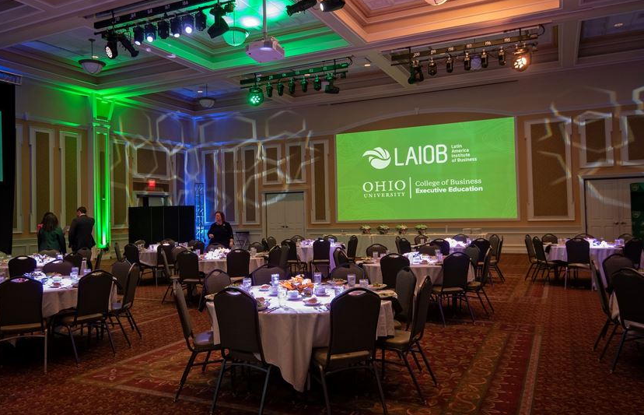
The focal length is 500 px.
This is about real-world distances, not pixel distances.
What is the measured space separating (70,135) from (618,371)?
1195cm

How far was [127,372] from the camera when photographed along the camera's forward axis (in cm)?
459

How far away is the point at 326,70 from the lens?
1132 cm

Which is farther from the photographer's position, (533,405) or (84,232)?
(84,232)

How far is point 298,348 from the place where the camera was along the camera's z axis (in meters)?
3.60

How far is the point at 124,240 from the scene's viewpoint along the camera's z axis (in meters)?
13.5

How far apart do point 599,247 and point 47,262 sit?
8930mm

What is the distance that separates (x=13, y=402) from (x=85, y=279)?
4.16ft

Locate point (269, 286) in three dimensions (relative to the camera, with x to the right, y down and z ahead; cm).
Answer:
(-49, 73, 468)

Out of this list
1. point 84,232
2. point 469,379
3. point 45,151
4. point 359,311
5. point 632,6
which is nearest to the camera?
point 359,311

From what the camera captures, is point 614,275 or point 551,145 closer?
point 614,275

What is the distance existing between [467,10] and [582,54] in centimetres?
414

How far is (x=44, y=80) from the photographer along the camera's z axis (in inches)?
436

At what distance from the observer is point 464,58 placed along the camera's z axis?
10627 mm

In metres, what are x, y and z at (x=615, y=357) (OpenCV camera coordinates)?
(2.49, 1.27, 4.40)

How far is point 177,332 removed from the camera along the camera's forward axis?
6.03 meters

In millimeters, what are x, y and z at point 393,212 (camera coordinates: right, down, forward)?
(1948, 121, 13805)

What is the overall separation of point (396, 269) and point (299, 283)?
2.16 m

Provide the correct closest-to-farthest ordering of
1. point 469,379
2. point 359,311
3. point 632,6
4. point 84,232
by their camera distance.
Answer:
point 359,311 < point 469,379 < point 632,6 < point 84,232

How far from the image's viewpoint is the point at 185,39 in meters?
10.2

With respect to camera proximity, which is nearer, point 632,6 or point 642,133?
point 632,6

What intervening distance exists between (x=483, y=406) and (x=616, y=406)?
3.03 feet

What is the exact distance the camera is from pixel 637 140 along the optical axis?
37.8 ft
